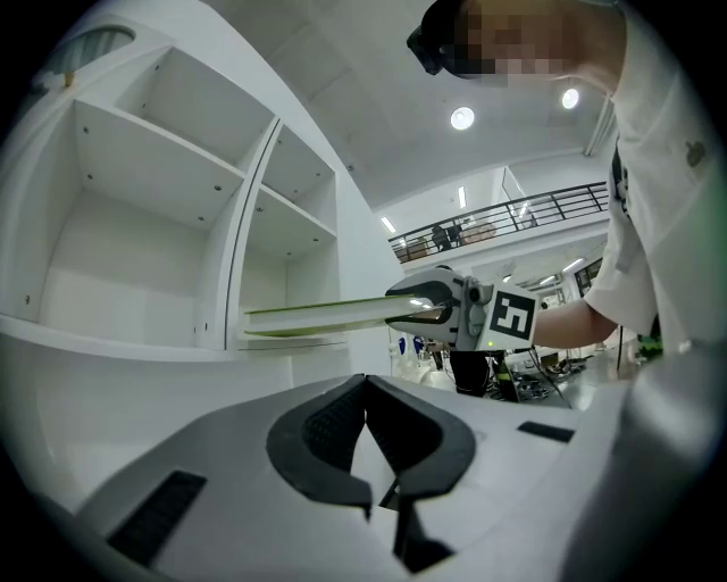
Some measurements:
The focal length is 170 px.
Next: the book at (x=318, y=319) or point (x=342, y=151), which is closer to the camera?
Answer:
book at (x=318, y=319)
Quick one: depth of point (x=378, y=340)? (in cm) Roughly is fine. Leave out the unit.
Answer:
109
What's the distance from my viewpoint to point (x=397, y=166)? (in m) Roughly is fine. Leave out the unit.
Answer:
3.68
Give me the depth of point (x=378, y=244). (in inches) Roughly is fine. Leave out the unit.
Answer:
62
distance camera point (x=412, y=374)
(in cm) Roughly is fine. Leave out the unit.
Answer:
124
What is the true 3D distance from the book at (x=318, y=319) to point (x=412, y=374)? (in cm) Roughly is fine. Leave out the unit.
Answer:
128
